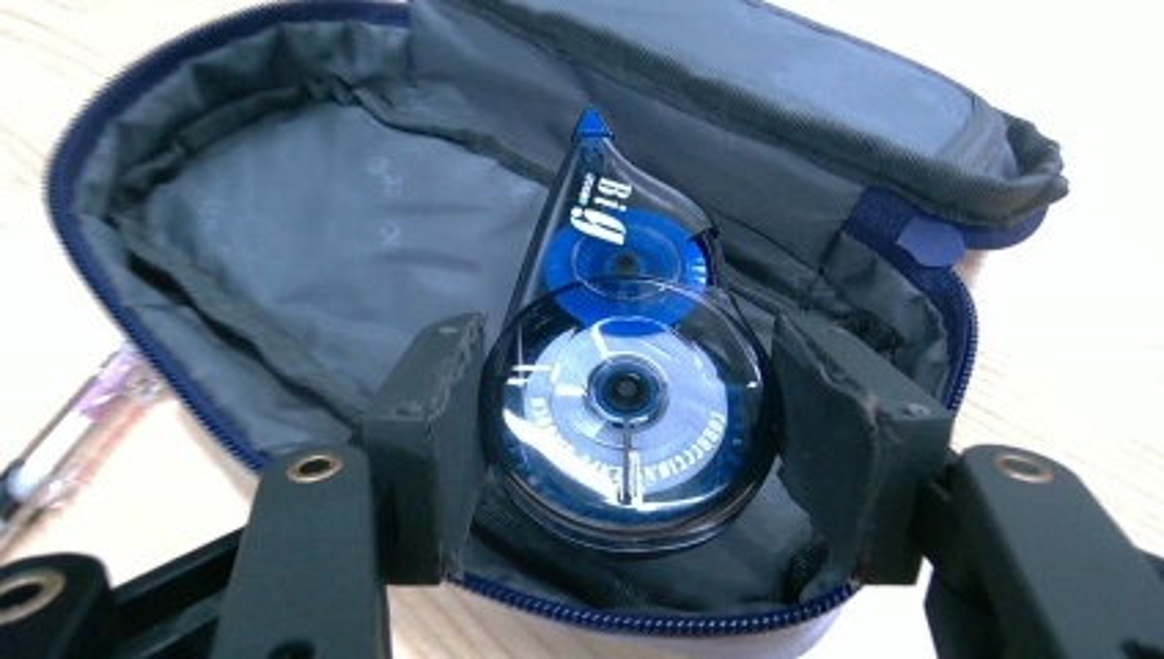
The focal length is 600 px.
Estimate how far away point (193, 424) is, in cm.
16.0
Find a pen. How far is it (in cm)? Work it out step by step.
Position in the image: (59, 459)
Opposite edges: (44, 427), (90, 470)
Span in the image = sqrt((90 - 44)^2 + (470 - 427)^2) = 63 px
True span: about 1.6 cm
Distance = focal length * true span / span in the image = 600 * 1.6 / 63 = 15.2 cm
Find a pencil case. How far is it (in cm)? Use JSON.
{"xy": [300, 174], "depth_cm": 18.6}
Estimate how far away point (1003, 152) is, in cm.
16.0
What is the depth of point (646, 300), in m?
0.093
